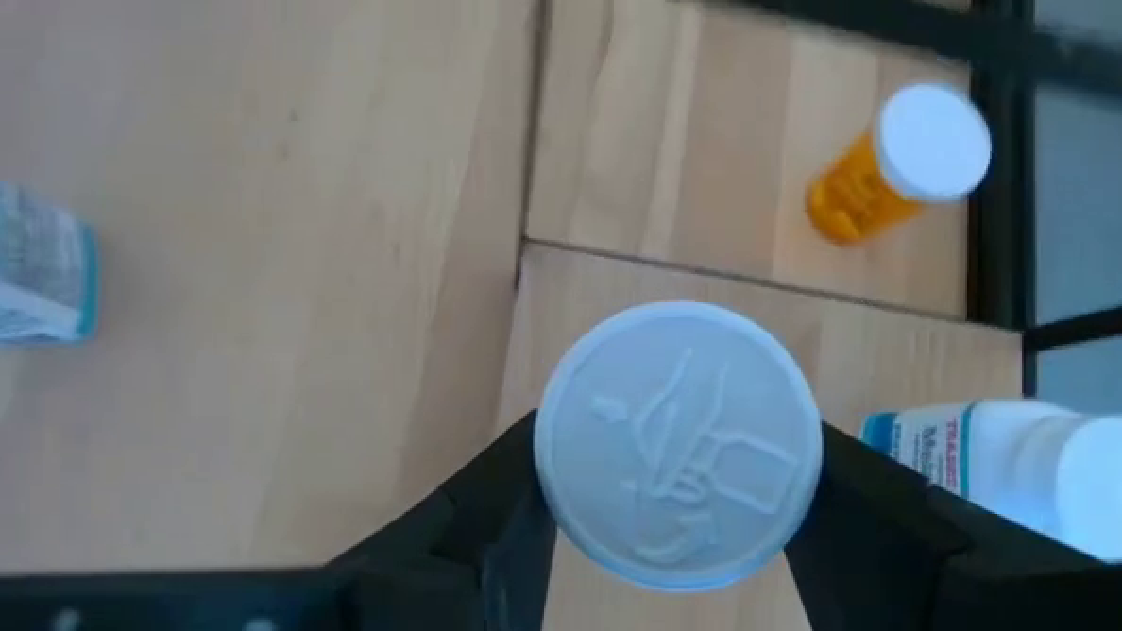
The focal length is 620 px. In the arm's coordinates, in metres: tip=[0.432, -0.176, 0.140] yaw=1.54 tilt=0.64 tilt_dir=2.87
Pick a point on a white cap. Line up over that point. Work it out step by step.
White cap: at (677, 437)
Spot straight below the gripper: (661, 443)
Error right in the image ≈ -0.007 m (measured parallel to the ground, though from here the point appears right of the landing spot)
Error up in the image ≈ -0.001 m
Image right, in the arm's axes = (cos(yaw), sin(yaw)) = (cos(1.54), sin(1.54)) = (0.031, 1.000)
Image up, in the arm's axes = (-sin(yaw), cos(yaw)) = (-1.000, 0.031)
Move = error right × image right + error up × image up = -0.007 × (0.031, 1.000) + (-0.001) × (-1.000, 0.031) = (0.001, -0.007) m
Goal = tip + move = (0.432, -0.176) + (0.001, -0.007) = (0.433, -0.183) m
Length of the move = √(0.001² + (-0.007)²) = 0.007 m
Lined up before moving (within 0.02 m)? 0.007 < 0.02, so yes
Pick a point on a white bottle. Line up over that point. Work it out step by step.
White bottle: at (1085, 475)
Spot straight below the gripper: (661, 443)
Error right in the image ≈ 0.097 m
Error up in the image ≈ -0.004 m
Image right, in the arm's axes = (cos(yaw), sin(yaw)) = (cos(1.54), sin(1.54)) = (0.031, 1.000)
Image up, in the arm's axes = (-sin(yaw), cos(yaw)) = (-1.000, 0.031)
Move = error right × image right + error up × image up = 0.097 × (0.031, 1.000) + (-0.004) × (-1.000, 0.031) = (0.007, 0.097) m
Goal = tip + move = (0.432, -0.176) + (0.007, 0.097) = (0.439, -0.079) m
Length of the move = √(0.007² + 0.097²) = 0.097 m
Lined up before moving (within 0.02 m)? 0.097 ≥ 0.02, so no
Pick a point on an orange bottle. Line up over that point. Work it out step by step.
Orange bottle: at (913, 163)
Spot straight below the gripper: (661, 443)
Error right in the image ≈ 0.117 m
Error up in the image ≈ 0.110 m
Image right, in the arm's axes = (cos(yaw), sin(yaw)) = (cos(1.54), sin(1.54)) = (0.031, 1.000)
Image up, in the arm's axes = (-sin(yaw), cos(yaw)) = (-1.000, 0.031)
Move = error right × image right + error up × image up = 0.117 × (0.031, 1.000) + 0.110 × (-1.000, 0.031) = (-0.106, 0.120) m
Goal = tip + move = (0.432, -0.176) + (-0.106, 0.120) = (0.326, -0.056) m
Length of the move = √((-0.106)² + 0.120²) = 0.160 m
Lined up before moving (within 0.02 m)? 0.160 ≥ 0.02, so no
